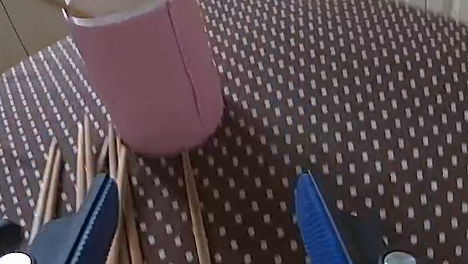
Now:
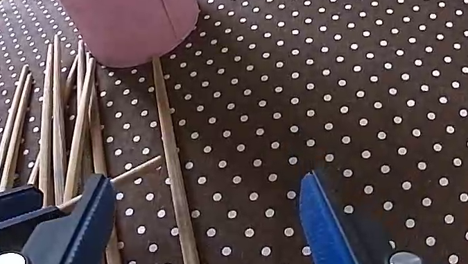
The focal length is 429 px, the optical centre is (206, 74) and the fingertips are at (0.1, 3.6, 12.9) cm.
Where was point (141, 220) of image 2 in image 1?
out of view
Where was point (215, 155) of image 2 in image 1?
[241, 251]
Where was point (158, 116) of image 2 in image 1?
[189, 210]
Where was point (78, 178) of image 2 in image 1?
out of view
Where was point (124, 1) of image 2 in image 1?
[160, 99]
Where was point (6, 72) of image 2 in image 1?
[34, 142]
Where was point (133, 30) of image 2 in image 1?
[165, 124]
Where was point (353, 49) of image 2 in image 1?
[364, 160]
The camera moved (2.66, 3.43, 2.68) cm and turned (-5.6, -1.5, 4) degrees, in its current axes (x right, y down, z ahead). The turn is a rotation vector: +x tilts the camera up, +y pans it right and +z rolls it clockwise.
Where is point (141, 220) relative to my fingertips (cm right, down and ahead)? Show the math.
Same point in image 1: out of view, so can't triangulate
Depth ≈ 18.5 cm
Right of the camera ≈ -3.0 cm
Down from the camera ≈ 6.6 cm
Offset = (right, down, depth) - fingertips = (-3.0, 6.6, 18.5) - (0.1, 3.6, 12.9) = (-3.1, 3.0, 5.6) cm
Between the fingers? no
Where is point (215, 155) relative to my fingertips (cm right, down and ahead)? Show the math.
Same point in image 1: (241, 251)
Lens distortion: too large to triangulate
Depth ≈ 19.9 cm
Right of the camera = (x - centre x) · depth / focal length = (215 - 206) · 19.9 / 429 = 0.4 cm
Down from the camera = (y - centre y) · depth / focal length = (155 - 74) · 19.9 / 429 = 3.8 cm
Offset = (right, down, depth) - fingertips = (0.4, 3.8, 19.9) - (0.1, 3.6, 12.9) = (0.3, 0.2, 7.0) cm
Between the fingers? no
